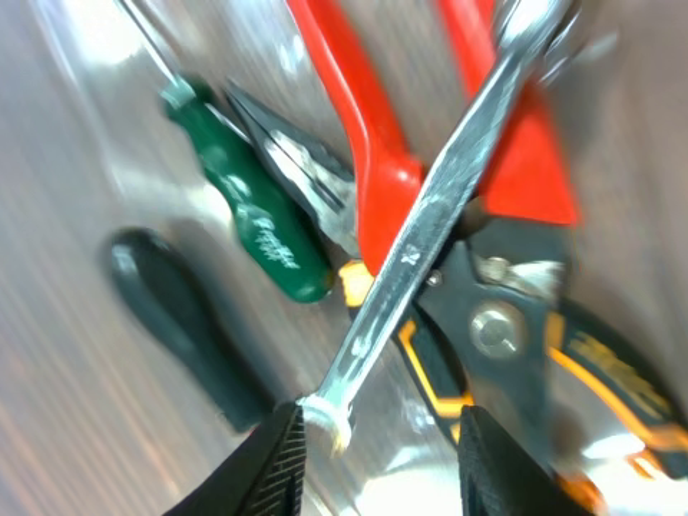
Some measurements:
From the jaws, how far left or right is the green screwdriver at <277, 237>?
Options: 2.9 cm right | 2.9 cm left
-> 2.9 cm left
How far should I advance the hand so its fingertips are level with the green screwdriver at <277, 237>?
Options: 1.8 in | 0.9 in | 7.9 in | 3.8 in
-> 1.8 in
